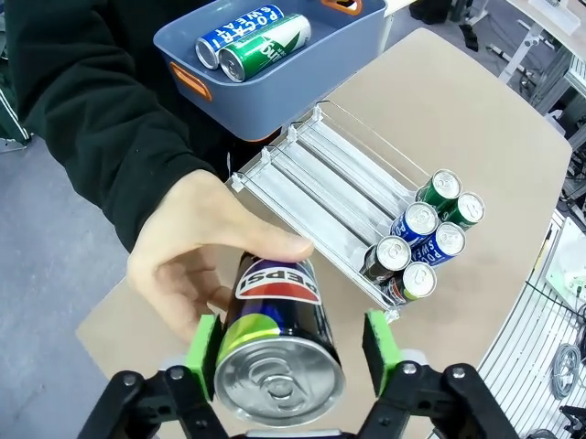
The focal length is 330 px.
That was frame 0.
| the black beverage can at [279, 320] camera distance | 11.6cm. |
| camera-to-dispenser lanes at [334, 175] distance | 62.6cm. |
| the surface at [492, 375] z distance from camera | 62.1cm. |
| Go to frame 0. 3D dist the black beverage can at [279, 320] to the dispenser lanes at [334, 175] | 53.1cm. |
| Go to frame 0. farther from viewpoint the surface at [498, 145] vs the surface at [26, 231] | The surface at [26, 231]. |
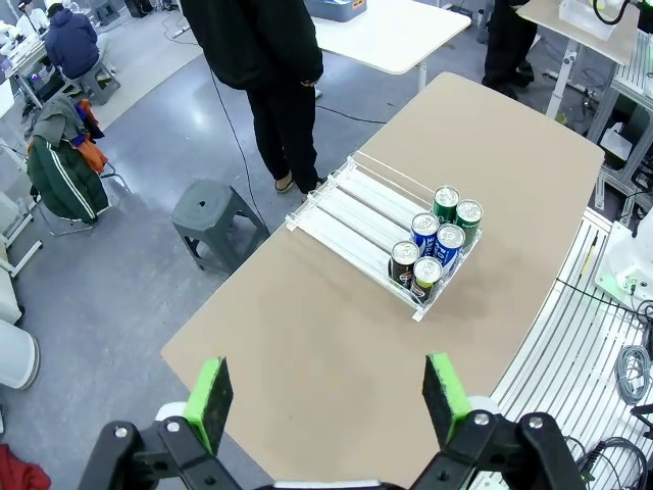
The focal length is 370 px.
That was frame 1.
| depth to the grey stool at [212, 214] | 152.2cm. |
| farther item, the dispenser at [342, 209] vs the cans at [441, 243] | The dispenser. |
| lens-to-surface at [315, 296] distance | 77.2cm. |
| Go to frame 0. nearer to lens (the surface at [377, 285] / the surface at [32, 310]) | The surface at [377, 285]. |
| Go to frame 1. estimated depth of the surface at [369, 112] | 228.3cm. |
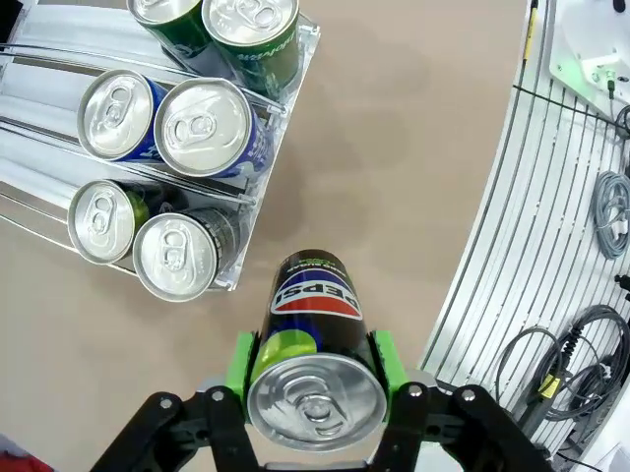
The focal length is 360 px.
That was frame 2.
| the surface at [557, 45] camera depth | 41.4cm. |
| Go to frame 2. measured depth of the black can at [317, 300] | 14.2cm. |
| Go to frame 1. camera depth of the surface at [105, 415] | 151.9cm. |
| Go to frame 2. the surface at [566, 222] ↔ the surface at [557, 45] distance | 29.2cm. |
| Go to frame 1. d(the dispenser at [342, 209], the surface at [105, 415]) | 166.6cm. |
